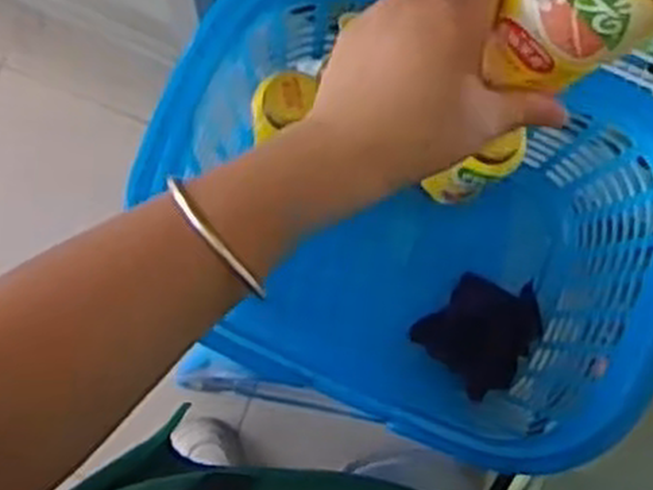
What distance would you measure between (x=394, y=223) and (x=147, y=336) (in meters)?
0.588

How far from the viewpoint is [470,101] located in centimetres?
45.2

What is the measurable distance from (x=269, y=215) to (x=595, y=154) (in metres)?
0.555

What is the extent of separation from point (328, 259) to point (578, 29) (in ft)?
1.869

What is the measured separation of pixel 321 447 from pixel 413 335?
1.745 feet

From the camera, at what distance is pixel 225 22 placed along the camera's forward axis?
0.763 m

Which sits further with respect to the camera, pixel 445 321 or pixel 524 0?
pixel 445 321

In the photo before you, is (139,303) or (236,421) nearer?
(139,303)

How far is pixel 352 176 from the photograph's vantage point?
1.414 feet

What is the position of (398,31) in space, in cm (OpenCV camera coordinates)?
(3.2, -9.3, 44.1)

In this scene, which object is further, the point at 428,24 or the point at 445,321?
the point at 445,321

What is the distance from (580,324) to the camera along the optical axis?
0.959 meters

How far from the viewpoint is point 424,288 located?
991 mm

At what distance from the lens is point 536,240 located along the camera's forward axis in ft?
3.266

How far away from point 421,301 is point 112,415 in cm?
60.7

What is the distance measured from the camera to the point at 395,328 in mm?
986

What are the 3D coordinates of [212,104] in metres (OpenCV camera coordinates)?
(-0.087, -0.107, 0.779)

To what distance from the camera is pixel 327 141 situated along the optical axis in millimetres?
427

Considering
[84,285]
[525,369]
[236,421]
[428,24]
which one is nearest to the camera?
[84,285]

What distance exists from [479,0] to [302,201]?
0.121m

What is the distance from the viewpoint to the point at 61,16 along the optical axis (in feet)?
4.752

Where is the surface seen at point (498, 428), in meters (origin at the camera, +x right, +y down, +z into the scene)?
(0.167, 0.178, 0.959)

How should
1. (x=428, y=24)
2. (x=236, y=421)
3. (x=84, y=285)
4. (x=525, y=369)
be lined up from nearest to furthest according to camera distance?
(x=84, y=285) → (x=428, y=24) → (x=525, y=369) → (x=236, y=421)
